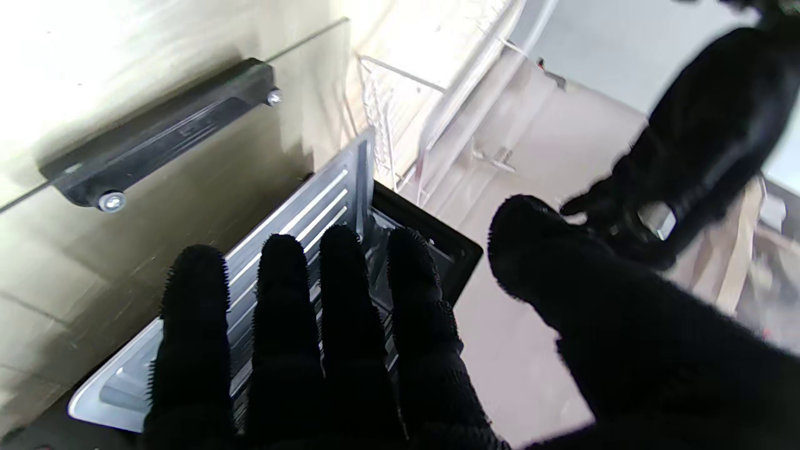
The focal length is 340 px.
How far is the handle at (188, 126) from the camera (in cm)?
16.5
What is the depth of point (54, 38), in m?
0.124
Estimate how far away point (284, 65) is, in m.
0.239
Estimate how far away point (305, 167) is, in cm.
34.9
